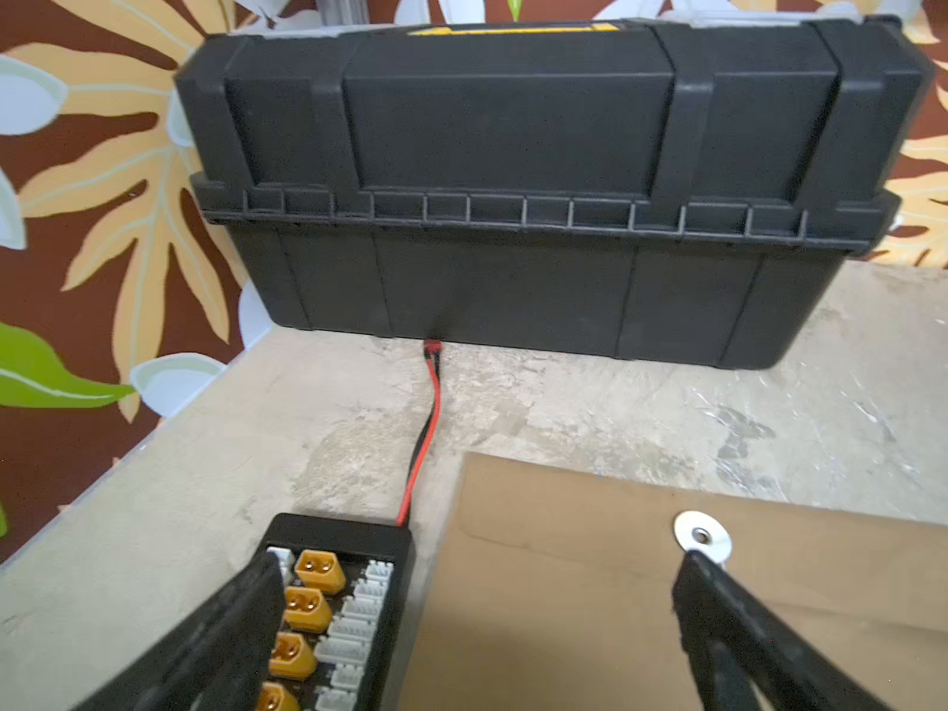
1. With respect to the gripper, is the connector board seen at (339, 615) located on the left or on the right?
left
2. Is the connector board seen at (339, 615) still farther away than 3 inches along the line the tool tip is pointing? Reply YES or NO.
NO
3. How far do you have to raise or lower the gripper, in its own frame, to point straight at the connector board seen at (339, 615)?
down by 2.8 inches
